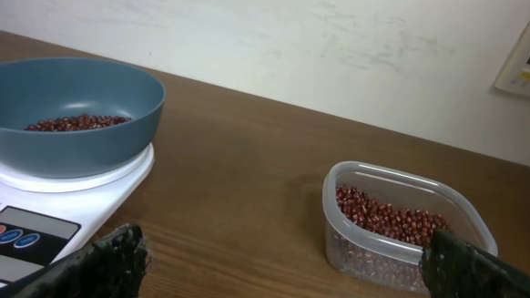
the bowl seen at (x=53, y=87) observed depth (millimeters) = 338
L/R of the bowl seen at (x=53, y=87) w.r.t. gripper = left
